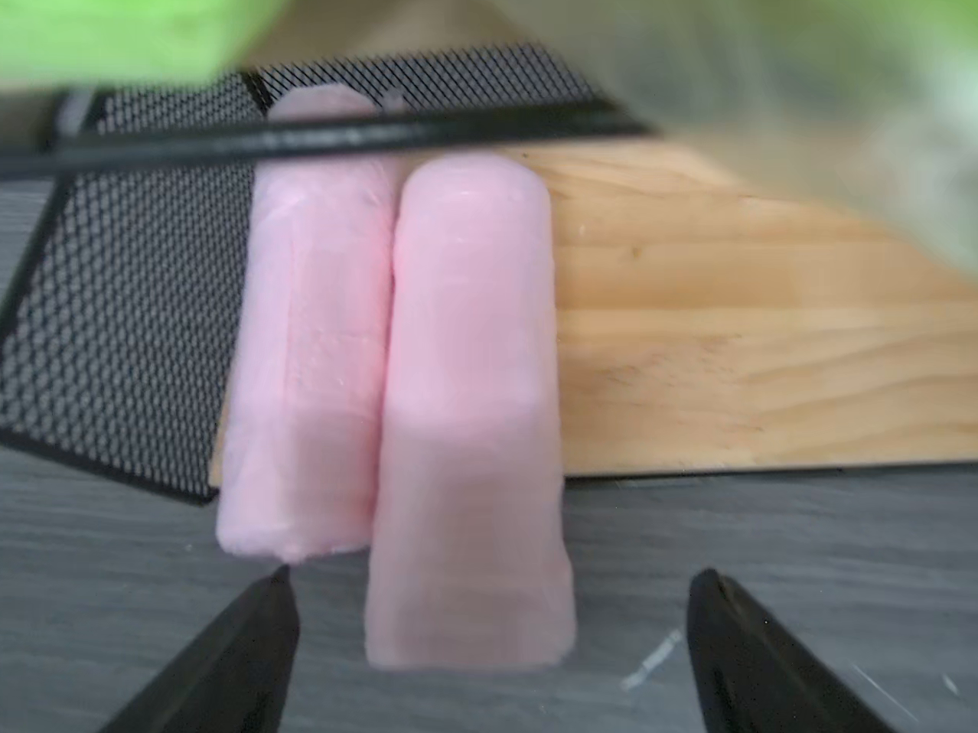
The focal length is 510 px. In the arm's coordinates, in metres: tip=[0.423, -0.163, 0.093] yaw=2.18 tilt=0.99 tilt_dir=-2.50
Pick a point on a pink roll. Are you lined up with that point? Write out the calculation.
Pink roll: pixel (471, 601)
Going straight down, the gripper lands at: (487, 612)
Error right in the image ≈ -0.004 m
Error up in the image ≈ 0.001 m
Image right, in the arm's axes = (cos(yaw), sin(yaw)) = (cos(2.18), sin(2.18)) = (-0.572, 0.820)
Image up, in the arm's axes = (-sin(yaw), cos(yaw)) = (-0.820, -0.572)
Move = error right × image right + error up × image up = -0.004 × (-0.572, 0.820) + 0.001 × (-0.820, -0.572) = (0.001, -0.004) m
Goal = tip + move = (0.423, -0.163) + (0.001, -0.004) = (0.424, -0.167) m
Length of the move = √(0.001² + (-0.004)²) = 0.004 m
Lined up (within 0.02 m)? 0.004 < 0.02, so yes
